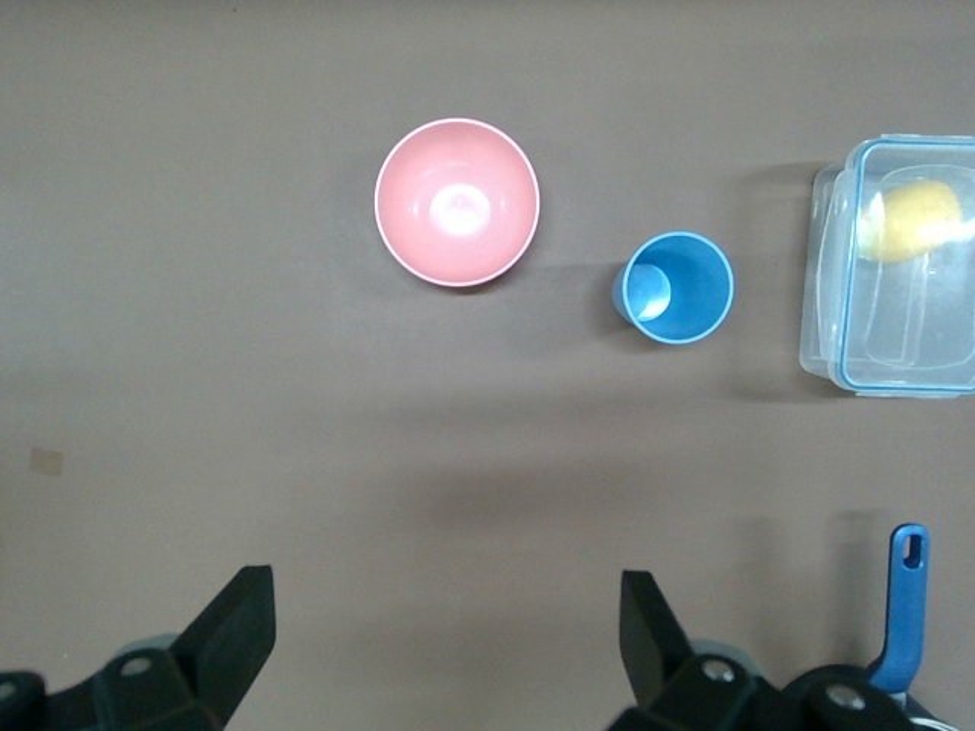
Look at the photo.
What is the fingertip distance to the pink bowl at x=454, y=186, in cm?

Straight-line range from the fingertips to the pink bowl at x=454, y=186: 42 cm.

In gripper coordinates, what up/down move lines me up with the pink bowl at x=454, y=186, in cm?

In gripper coordinates, the vertical correction needed to align with the pink bowl at x=454, y=186 is 18 cm up.

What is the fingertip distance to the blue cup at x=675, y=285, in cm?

Straight-line range from the fingertips to the blue cup at x=675, y=285: 42 cm.

